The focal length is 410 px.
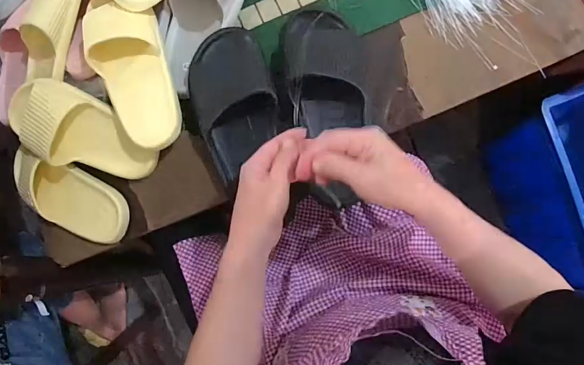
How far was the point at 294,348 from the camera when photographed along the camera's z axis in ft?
1.46

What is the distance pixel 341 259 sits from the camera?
1.839ft

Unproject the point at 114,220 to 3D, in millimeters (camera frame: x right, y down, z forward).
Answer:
(-255, 58, 543)

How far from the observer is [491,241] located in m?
0.35

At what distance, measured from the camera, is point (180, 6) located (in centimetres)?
56.4

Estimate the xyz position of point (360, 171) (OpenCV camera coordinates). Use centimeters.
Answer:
(6.0, -0.9, 35.7)

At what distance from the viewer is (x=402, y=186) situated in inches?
13.76

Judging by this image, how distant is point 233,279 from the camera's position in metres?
0.39

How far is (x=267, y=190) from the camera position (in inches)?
15.79

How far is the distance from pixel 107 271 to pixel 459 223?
1029mm

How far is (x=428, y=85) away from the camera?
53.3cm

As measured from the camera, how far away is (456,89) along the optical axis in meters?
0.53

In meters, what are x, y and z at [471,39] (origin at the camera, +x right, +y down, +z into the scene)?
(0.259, -0.207, 0.525)
